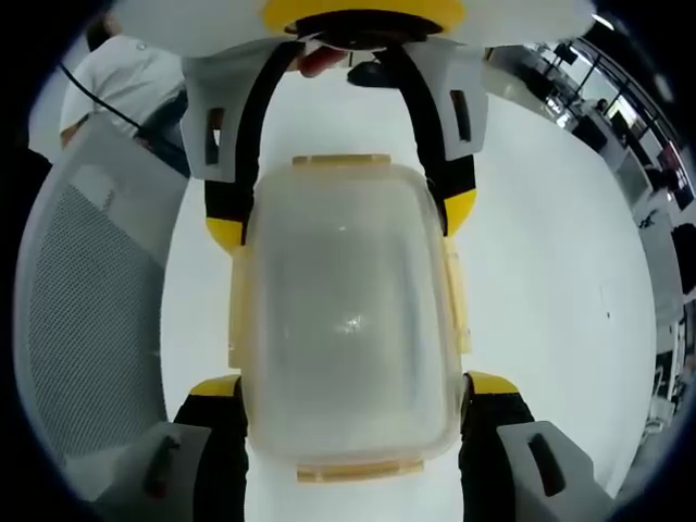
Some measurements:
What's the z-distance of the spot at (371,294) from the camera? About 6.0 inches.
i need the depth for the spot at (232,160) Its depth is about 3.1 inches.
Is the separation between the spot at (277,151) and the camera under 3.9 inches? No.
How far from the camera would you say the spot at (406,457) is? It's about 4.2 inches away.
